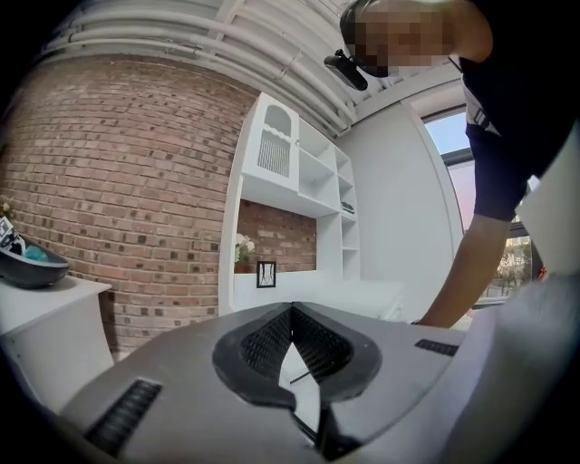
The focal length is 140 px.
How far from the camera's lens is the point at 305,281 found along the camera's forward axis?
3.177ft

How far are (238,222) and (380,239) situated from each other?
129.1 centimetres

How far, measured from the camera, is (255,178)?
0.58 metres

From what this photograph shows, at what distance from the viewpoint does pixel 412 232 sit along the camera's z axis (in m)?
1.01

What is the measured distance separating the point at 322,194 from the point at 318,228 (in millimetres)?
295

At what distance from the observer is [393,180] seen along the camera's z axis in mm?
1176

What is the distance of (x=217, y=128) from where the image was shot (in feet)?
2.60

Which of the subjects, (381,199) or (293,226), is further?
(381,199)

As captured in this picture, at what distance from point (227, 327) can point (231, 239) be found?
468 mm

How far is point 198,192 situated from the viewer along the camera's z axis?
69.8cm

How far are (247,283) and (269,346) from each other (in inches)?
28.13

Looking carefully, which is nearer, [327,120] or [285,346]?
[285,346]

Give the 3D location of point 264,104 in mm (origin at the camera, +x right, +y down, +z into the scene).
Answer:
(-166, -778, 654)

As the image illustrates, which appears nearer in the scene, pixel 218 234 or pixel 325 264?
pixel 218 234

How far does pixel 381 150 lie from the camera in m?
1.29

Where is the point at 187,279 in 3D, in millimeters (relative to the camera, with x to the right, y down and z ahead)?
(-554, 258, 603)

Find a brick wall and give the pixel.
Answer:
[136, 182]

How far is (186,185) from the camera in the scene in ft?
2.15
